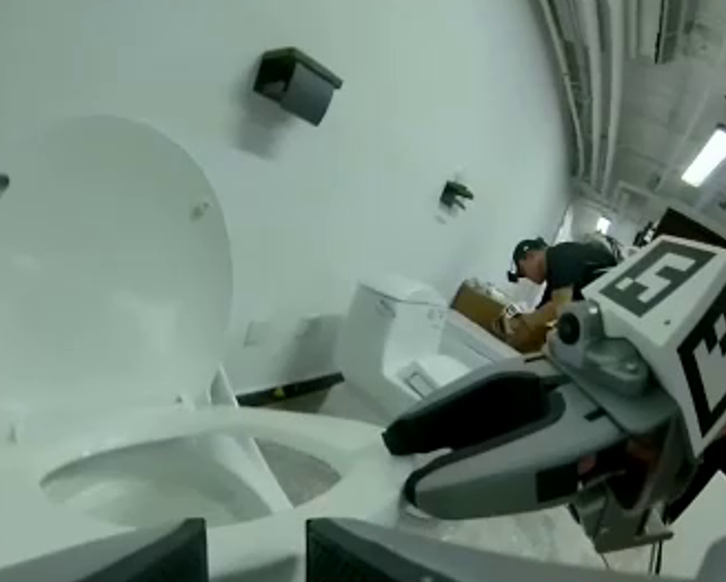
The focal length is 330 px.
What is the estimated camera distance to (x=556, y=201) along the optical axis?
3929 mm

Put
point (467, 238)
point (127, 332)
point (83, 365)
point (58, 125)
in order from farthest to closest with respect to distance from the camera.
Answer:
point (467, 238), point (127, 332), point (83, 365), point (58, 125)

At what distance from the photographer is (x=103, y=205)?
1.056 ft

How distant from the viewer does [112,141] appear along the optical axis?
31.5 cm

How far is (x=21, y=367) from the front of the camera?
0.251 metres

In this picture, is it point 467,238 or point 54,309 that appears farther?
point 467,238

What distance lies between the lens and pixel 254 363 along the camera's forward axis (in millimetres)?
1101

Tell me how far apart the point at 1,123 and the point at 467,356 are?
1.910 m

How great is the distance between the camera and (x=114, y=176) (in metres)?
0.326

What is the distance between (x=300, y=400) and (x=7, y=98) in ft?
4.503

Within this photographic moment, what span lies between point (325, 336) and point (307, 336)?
106mm

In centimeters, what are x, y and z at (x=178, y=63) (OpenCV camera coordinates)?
(-33.1, -48.5, 57.2)

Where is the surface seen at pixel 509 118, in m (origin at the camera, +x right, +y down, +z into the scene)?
(0.874, -0.999, 1.955)

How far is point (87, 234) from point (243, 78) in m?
0.572

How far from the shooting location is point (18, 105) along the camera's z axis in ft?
1.178

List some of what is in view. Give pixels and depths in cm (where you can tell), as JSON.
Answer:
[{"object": "seat ring", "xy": [214, 445]}, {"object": "black box", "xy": [300, 85], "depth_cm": 71.4}]

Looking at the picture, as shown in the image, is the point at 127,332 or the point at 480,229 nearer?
the point at 127,332

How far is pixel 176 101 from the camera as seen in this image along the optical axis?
1.965 feet
